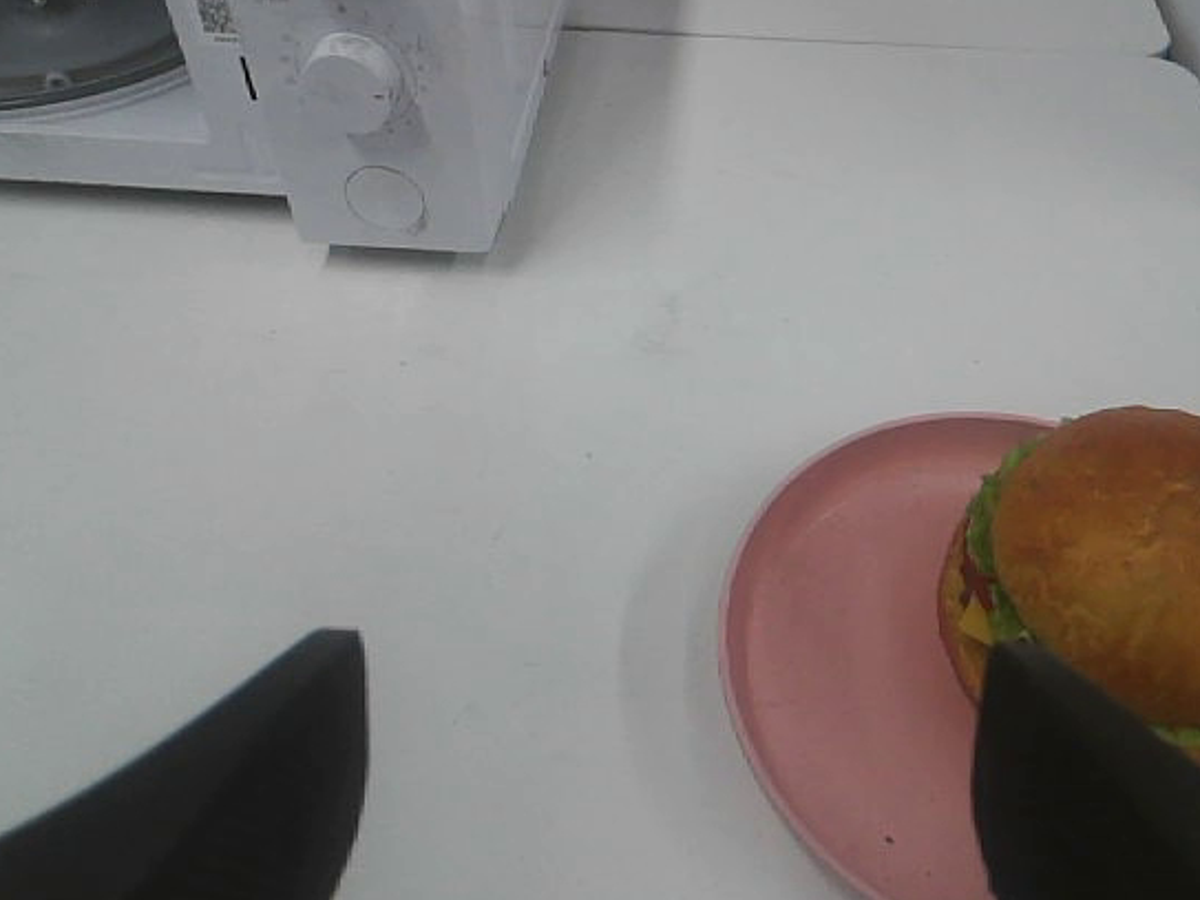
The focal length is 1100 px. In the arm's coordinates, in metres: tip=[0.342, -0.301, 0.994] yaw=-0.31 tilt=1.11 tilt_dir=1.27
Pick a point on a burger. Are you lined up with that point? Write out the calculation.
Burger: at (1148, 576)
Going straight down, the gripper lands: below the image
Gap right in the image ≈ 0.134 m
Gap up in the image ≈ 0.124 m
Image right, in the arm's axes = (cos(yaw), sin(yaw)) = (cos(-0.31), sin(-0.31)) = (0.952, -0.305)
Image up, in the arm's axes = (-sin(yaw), cos(yaw)) = (0.305, 0.952)
Move = gap right · image right + gap up · image up = 0.134 · (0.952, -0.305) + 0.124 · (0.305, 0.952) = (0.165, 0.077) m
Goal = tip + move = (0.342, -0.301) + (0.165, 0.077) = (0.507, -0.224) m
Distance to move = √(0.165² + 0.077²) = 0.182 m
Lined up (within 0.02 m)? 0.182 ≥ 0.02, so no
